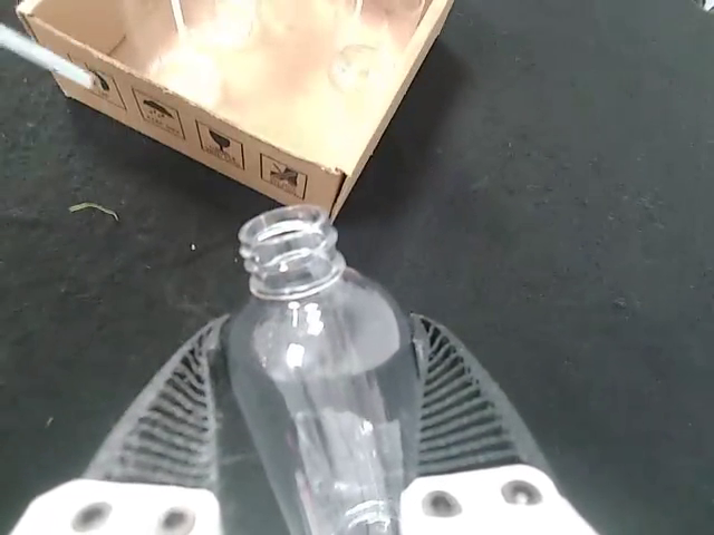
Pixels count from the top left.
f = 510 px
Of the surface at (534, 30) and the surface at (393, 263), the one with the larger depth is the surface at (534, 30).
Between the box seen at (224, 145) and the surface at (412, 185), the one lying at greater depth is the surface at (412, 185).
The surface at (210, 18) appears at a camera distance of 11.1 inches.
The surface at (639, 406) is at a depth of 9.4 inches.
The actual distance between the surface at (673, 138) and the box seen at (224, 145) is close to 10.1 inches.
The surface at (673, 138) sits 11.7 inches from the camera.
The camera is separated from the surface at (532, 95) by 11.6 inches.
